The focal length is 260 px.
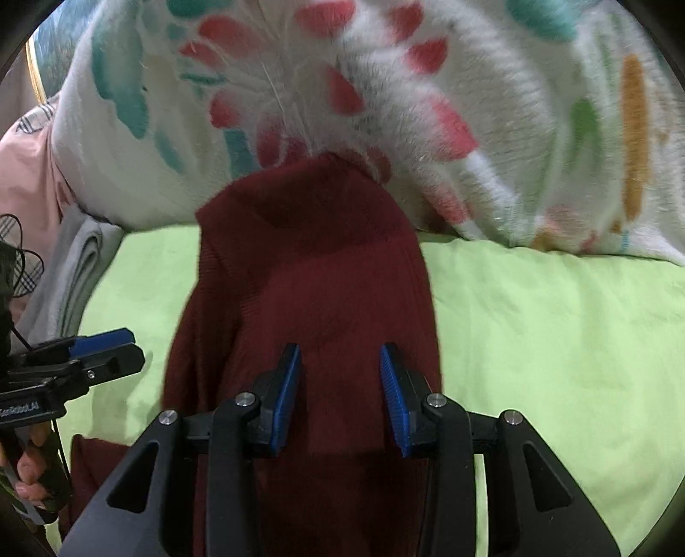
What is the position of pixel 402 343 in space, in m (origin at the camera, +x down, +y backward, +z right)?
(0.025, -0.118, 0.028)

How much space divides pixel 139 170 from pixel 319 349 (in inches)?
12.23

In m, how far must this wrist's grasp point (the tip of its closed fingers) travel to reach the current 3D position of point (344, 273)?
0.047

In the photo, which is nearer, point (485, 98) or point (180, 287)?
point (485, 98)

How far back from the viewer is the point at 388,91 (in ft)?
0.407

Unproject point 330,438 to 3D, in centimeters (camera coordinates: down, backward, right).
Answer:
(6.7, -10.6, -0.5)

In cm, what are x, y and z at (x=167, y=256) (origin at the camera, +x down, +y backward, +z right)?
(-3.5, -24.7, -19.0)

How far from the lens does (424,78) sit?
0.370 ft

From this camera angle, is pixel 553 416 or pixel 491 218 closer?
pixel 553 416

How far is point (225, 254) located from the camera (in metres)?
0.160

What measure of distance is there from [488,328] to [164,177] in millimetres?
336

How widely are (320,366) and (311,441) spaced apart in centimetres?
3.7

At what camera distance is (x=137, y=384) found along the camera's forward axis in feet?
0.578

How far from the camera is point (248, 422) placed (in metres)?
0.068

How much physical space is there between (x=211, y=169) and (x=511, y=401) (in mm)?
293

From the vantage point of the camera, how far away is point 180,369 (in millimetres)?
135

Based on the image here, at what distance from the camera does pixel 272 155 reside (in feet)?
0.626

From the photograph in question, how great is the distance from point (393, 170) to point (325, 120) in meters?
0.059

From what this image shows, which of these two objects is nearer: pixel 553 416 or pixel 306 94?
pixel 553 416

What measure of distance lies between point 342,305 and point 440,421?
0.265 ft

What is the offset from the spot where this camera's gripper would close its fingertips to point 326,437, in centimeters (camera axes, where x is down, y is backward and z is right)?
(3.0, 2.3, -0.8)

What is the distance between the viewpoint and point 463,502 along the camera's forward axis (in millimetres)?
40

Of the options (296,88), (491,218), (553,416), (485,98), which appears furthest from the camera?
(491,218)

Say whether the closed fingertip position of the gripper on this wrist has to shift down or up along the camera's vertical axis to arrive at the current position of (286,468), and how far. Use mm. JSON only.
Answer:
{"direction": "down", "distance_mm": 47}

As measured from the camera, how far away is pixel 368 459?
97 mm

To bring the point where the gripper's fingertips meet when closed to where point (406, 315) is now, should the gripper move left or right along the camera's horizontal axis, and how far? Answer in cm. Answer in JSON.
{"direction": "right", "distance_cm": 2.9}

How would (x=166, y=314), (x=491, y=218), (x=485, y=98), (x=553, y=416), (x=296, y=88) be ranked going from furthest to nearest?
1. (x=166, y=314)
2. (x=491, y=218)
3. (x=296, y=88)
4. (x=485, y=98)
5. (x=553, y=416)
